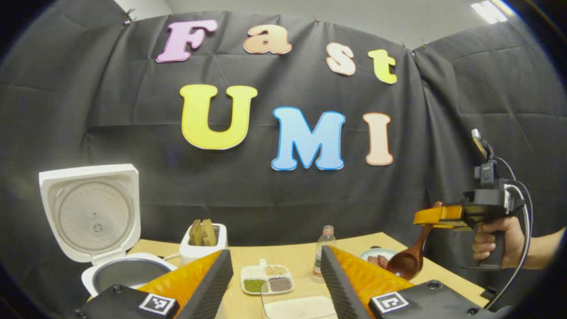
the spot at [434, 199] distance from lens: 87.6 centimetres
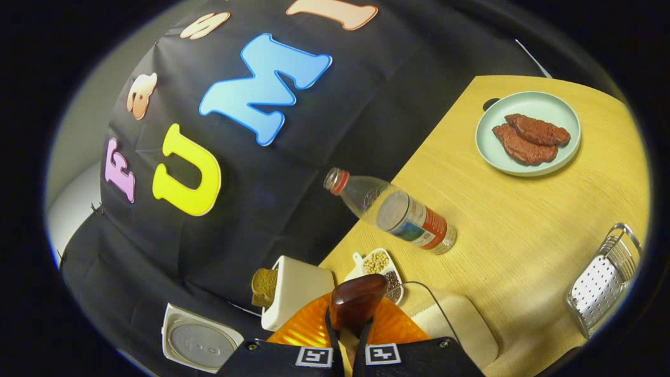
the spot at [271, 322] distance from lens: 31.8 centimetres
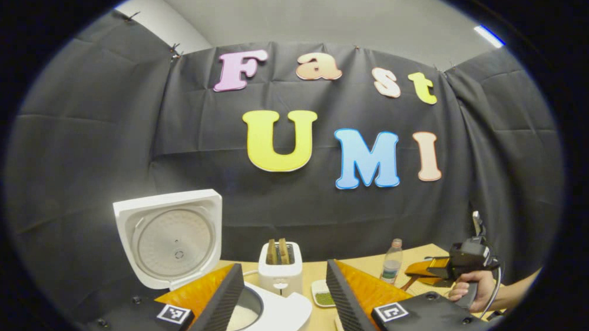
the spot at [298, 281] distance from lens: 48.1 centimetres
